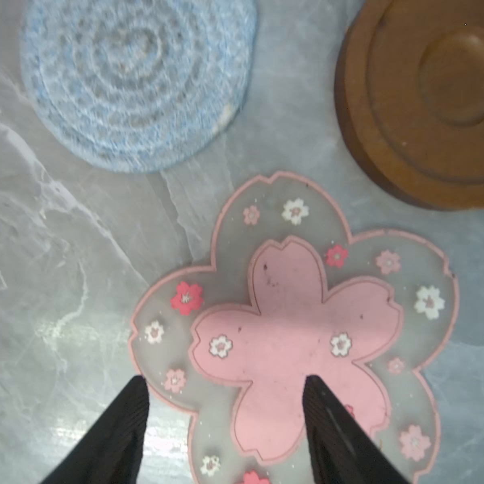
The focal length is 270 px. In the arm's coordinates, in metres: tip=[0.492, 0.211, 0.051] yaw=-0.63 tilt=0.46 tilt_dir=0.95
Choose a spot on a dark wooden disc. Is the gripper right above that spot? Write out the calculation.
Dark wooden disc: pixel (467, 96)
Going straight down, the gripper lands at: (228, 348)
Offset right in the image ~ 0.109 m
Offset up in the image ~ 0.110 m
Image right, in the arm's axes = (cos(yaw), sin(yaw)) = (cos(-0.63), sin(-0.63)) = (0.808, -0.589)
Image up, in the arm's axes = (-sin(yaw), cos(yaw)) = (0.589, 0.808)
Move = offset right * image right + offset up * image up = 0.109 * (0.808, -0.589) + 0.110 * (0.589, 0.808) = (0.153, 0.025) m
Goal = tip + move = (0.492, 0.211) + (0.153, 0.025) = (0.645, 0.236) m
Length of the move = sqrt(0.153**2 + 0.025**2) = 0.155 m
Lined up (within 0.02 m)? 0.155 >= 0.02, so no
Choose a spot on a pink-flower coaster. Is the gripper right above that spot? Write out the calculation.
Pink-flower coaster: pixel (295, 335)
Going straight down, the gripper lands at: (228, 348)
Offset right in the image ~ 0.032 m
Offset up in the image ~ 0.006 m
Image right, in the arm's axes = (cos(yaw), sin(yaw)) = (cos(-0.63), sin(-0.63)) = (0.808, -0.589)
Image up, in the arm's axes = (-sin(yaw), cos(yaw)) = (0.589, 0.808)
Move = offset right * image right + offset up * image up = 0.032 * (0.808, -0.589) + 0.006 * (0.589, 0.808) = (0.029, -0.014) m
Goal = tip + move = (0.492, 0.211) + (0.029, -0.014) = (0.521, 0.197) m
Length of the move = sqrt(0.029**2 + (-0.014)**2) = 0.032 m
Lined up (within 0.02 m)? 0.032 >= 0.02, so no
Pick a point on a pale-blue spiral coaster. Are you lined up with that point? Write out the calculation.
Pale-blue spiral coaster: pixel (136, 80)
Going straight down, the gripper lands at: (228, 348)
Offset right in the image ~ -0.043 m
Offset up in the image ~ 0.117 m
Image right, in the arm's axes = (cos(yaw), sin(yaw)) = (cos(-0.63), sin(-0.63)) = (0.808, -0.589)
Image up, in the arm's axes = (-sin(yaw), cos(yaw)) = (0.589, 0.808)
Move = offset right * image right + offset up * image up = -0.043 * (0.808, -0.589) + 0.117 * (0.589, 0.808) = (0.034, 0.120) m
Goal = tip + move = (0.492, 0.211) + (0.034, 0.120) = (0.526, 0.331) m
Length of the move = sqrt(0.034**2 + 0.120**2) = 0.125 m
Lined up (within 0.02 m)? 0.125 >= 0.02, so no
